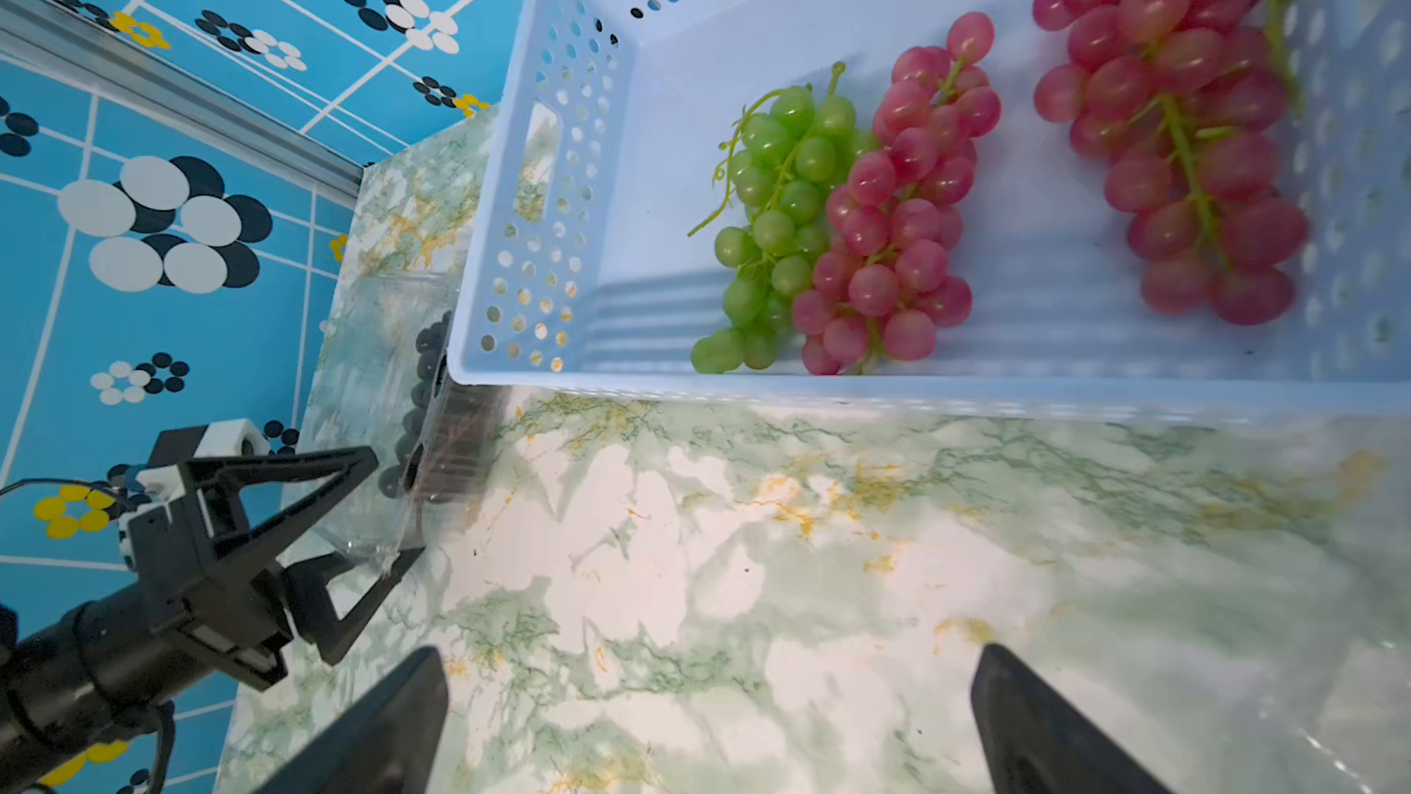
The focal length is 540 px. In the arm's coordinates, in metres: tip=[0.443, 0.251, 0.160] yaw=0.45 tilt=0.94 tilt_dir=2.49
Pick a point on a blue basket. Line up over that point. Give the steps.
Blue basket: at (693, 1)
Where the gripper would land: (891, 622)
Gap right in the image ≈ -0.073 m
Gap up in the image ≈ 0.322 m
Image right, in the arm's axes = (cos(yaw), sin(yaw)) = (cos(0.45), sin(0.45)) = (0.900, 0.435)
Image up, in the arm's axes = (-sin(yaw), cos(yaw)) = (-0.435, 0.900)
Move = gap right × image right + gap up × image up = -0.073 × (0.900, 0.435) + 0.322 × (-0.435, 0.900) = (-0.206, 0.258) m
Target = tip + move = (0.443, 0.251) + (-0.206, 0.258) = (0.237, 0.509) m
Distance to move = √((-0.206)² + 0.258²) = 0.330 m
Lined up to begin with (within 0.02 m)? 0.330 ≥ 0.02, so no
